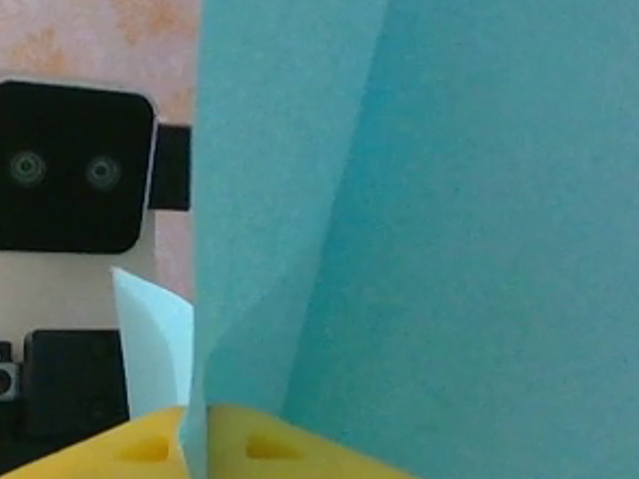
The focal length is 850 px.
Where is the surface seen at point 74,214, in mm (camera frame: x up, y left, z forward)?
(6, 61, 205)

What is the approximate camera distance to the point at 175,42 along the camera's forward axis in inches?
25.48

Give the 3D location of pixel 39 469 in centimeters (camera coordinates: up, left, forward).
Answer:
(-2.0, 2.5, 7.6)

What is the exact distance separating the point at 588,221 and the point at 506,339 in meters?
0.027

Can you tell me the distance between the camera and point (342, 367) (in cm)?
15.0

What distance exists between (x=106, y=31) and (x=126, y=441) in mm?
596

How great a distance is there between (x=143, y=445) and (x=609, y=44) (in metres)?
0.126

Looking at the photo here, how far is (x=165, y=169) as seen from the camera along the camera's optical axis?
212 mm

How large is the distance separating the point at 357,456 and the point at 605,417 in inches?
3.61

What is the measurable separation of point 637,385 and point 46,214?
133 millimetres

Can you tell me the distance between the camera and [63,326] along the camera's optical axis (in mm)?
211

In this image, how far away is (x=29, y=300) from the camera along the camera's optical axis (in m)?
0.207

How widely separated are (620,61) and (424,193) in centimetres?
4.8

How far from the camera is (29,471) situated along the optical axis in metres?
0.075

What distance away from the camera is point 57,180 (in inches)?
7.92

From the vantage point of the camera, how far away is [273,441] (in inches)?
3.32

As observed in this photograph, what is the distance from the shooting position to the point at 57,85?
0.196m

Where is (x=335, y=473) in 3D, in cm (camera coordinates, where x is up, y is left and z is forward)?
(-2.0, -0.1, 7.8)
